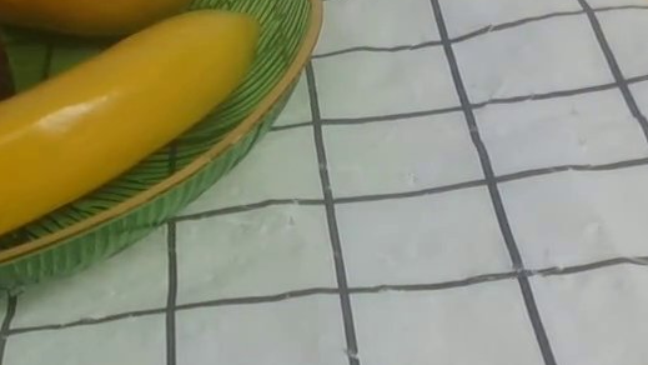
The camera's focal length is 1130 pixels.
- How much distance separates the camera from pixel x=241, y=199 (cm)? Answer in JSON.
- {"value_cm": 34.3}
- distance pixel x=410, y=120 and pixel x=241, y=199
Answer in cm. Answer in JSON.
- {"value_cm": 6.3}
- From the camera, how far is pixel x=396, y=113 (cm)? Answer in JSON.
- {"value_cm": 37.2}
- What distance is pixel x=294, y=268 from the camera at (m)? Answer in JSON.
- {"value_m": 0.318}
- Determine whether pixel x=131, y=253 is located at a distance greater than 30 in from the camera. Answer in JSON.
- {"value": false}
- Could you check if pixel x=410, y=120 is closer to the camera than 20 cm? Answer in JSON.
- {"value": false}
